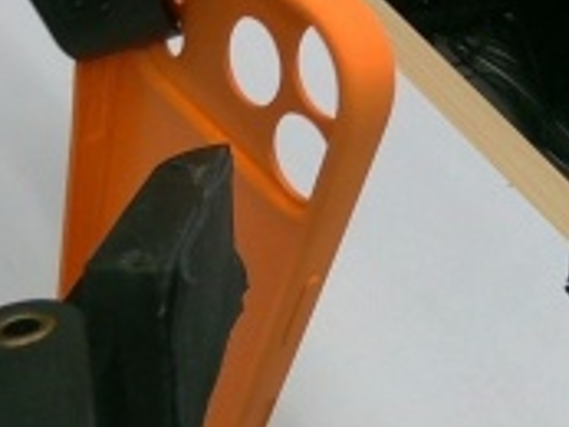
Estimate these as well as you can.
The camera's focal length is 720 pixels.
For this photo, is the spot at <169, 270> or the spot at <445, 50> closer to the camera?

The spot at <169, 270>.

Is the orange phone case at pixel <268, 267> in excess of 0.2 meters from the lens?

No.

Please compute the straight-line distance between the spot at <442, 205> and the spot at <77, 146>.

0.275 meters.

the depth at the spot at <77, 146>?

0.177 meters.

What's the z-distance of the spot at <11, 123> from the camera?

0.325 meters.

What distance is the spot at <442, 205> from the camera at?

0.412 meters.

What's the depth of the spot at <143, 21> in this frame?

0.145 meters.

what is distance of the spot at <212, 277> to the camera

0.085 meters.

